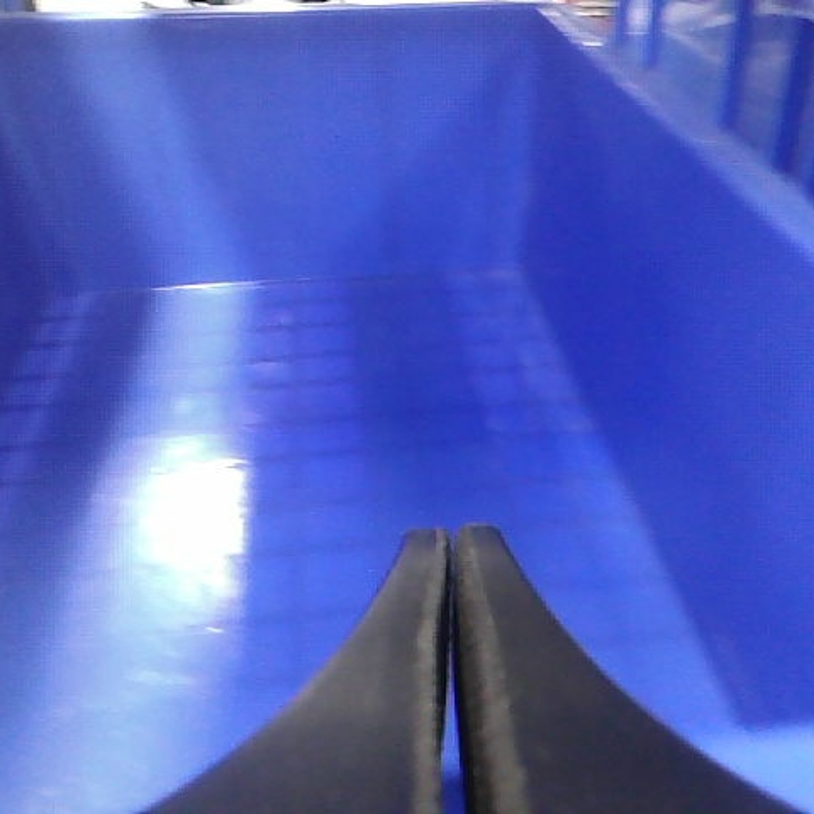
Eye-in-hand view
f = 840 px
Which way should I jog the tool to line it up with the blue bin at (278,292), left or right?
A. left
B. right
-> A
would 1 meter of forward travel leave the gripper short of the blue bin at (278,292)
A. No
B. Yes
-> A
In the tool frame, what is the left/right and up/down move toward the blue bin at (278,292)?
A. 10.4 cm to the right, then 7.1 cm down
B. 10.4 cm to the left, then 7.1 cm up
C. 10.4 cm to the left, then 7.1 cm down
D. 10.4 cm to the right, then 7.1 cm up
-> C
